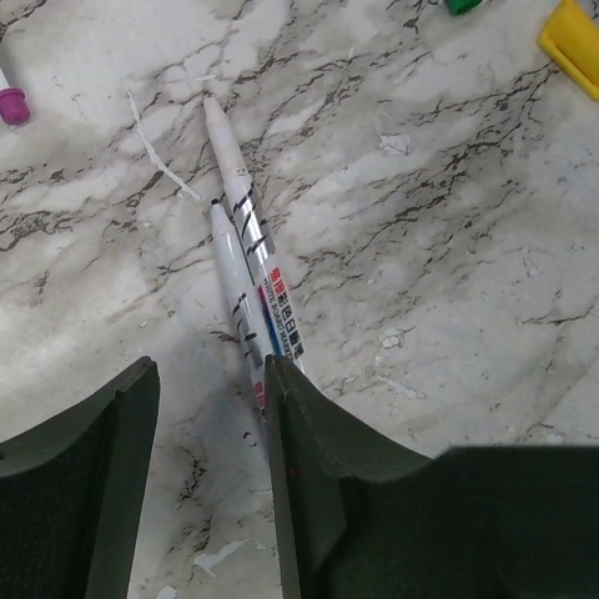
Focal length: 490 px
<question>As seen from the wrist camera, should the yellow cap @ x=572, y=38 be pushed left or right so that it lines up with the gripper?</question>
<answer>Left</answer>
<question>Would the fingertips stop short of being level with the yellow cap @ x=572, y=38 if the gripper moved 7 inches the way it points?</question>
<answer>No</answer>
